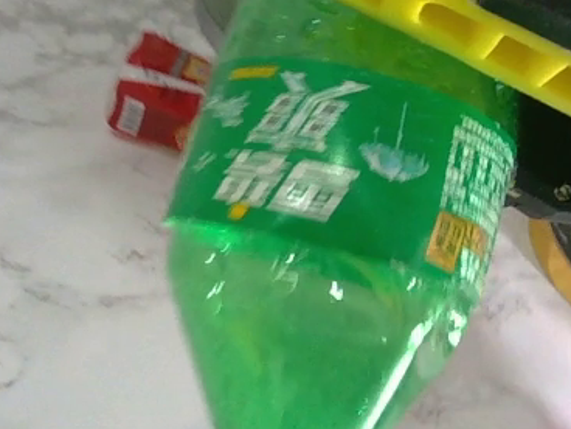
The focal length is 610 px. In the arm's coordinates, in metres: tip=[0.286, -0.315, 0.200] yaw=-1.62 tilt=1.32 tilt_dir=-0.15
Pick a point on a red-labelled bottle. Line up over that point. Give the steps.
Red-labelled bottle: at (159, 97)
Going straight down, the gripper lands at: (278, 399)
Error right in the image ~ -0.026 m
Error up in the image ~ 0.243 m
Image right, in the arm's axes = (cos(yaw), sin(yaw)) = (cos(-1.62), sin(-1.62)) = (-0.049, -0.999)
Image up, in the arm's axes = (-sin(yaw), cos(yaw)) = (0.999, -0.049)
Move = error right * image right + error up * image up = -0.026 * (-0.049, -0.999) + 0.243 * (0.999, -0.049) = (0.244, 0.014) m
Goal = tip + move = (0.286, -0.315) + (0.244, 0.014) = (0.530, -0.301) m
Length of the move = sqrt(0.244**2 + 0.014**2) = 0.244 m
Lined up before moving (within 0.02 m)? 0.244 >= 0.02, so no
